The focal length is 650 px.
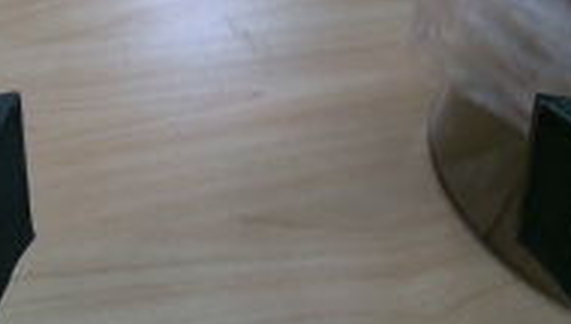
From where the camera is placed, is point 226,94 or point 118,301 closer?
point 118,301

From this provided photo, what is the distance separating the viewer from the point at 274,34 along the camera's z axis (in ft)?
0.971

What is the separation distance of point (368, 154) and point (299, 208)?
4.0cm

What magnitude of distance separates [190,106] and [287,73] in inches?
1.82

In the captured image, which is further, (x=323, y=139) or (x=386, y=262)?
(x=323, y=139)

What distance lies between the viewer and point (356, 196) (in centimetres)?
24.3

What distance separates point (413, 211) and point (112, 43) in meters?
0.143

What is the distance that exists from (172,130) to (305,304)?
3.31 inches

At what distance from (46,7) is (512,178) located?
8.23 inches

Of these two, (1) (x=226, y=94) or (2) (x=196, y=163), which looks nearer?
(2) (x=196, y=163)

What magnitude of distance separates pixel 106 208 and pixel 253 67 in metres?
0.094

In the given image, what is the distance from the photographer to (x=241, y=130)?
0.255m

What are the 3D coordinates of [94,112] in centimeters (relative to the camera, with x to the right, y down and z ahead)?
(-7.5, -1.9, 25.0)

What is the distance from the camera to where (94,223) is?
219 millimetres

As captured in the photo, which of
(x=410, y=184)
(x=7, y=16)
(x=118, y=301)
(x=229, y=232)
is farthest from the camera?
(x=7, y=16)

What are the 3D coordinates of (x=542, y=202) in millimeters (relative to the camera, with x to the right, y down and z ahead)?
(37, 6, 100)

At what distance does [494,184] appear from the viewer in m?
0.237

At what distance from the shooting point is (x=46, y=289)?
0.658ft

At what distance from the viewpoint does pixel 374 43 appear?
11.85 inches

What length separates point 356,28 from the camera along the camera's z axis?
30.7cm

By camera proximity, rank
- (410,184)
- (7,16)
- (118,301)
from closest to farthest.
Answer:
(118,301), (410,184), (7,16)

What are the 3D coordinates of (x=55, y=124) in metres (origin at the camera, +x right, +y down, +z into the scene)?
(-0.089, -0.014, 0.244)

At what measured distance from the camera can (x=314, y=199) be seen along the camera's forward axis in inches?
9.42
